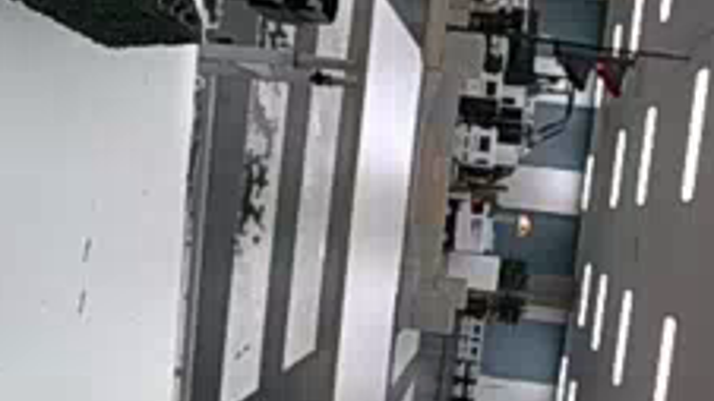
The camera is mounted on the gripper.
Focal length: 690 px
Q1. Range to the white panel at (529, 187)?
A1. 1250.5 centimetres

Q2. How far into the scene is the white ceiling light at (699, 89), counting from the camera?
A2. 665.5 centimetres

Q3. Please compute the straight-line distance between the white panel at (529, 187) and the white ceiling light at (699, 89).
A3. 596.4 centimetres

